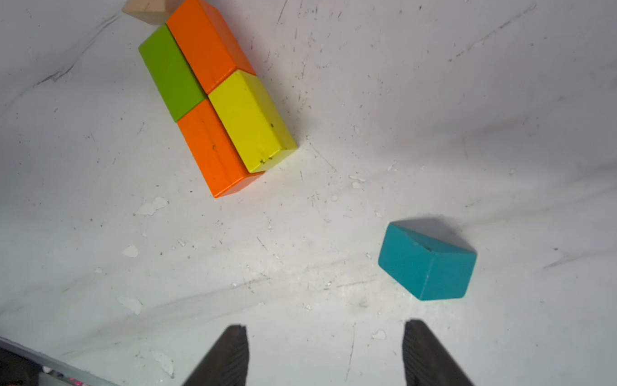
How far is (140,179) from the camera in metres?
0.28

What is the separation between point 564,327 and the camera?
0.19 metres

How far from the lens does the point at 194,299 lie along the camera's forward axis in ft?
0.91

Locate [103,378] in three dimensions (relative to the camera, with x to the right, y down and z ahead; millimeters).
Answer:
(-199, 168, 324)

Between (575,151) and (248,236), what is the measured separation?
0.23 metres

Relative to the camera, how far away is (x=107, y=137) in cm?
28.4

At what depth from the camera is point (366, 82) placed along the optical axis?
0.20 metres

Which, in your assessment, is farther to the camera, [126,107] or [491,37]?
[126,107]

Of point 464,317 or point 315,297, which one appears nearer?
point 464,317

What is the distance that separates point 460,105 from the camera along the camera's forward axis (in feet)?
0.61

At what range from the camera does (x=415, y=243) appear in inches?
7.46

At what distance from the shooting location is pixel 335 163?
0.22 metres

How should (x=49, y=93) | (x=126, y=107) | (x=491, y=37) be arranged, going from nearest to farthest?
(x=491, y=37) → (x=126, y=107) → (x=49, y=93)

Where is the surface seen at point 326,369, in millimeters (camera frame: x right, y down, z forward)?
(14, 124, 244)

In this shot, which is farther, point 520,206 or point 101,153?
point 101,153

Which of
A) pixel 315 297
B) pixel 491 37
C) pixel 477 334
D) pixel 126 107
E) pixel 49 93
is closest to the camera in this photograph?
pixel 491 37

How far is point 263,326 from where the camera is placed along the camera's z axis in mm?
257

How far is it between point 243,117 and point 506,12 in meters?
0.18

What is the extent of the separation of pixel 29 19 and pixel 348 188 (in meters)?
0.35

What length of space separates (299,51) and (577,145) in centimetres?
18.5

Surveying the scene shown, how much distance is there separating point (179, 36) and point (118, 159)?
0.13m

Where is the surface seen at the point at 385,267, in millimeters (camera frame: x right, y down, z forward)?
(53, 47, 210)

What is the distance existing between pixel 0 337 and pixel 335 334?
39.0 cm
